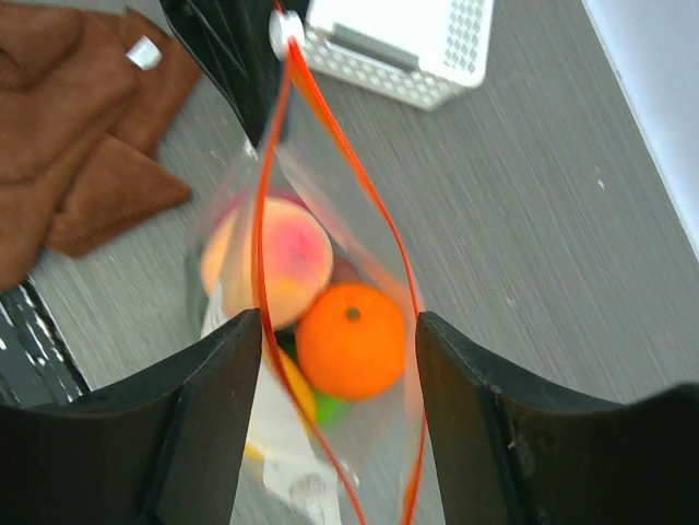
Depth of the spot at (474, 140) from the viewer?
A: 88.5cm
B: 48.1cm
B
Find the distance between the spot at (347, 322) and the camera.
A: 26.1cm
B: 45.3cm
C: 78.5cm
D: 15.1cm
A
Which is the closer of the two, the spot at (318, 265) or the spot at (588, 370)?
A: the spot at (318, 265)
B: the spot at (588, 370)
A
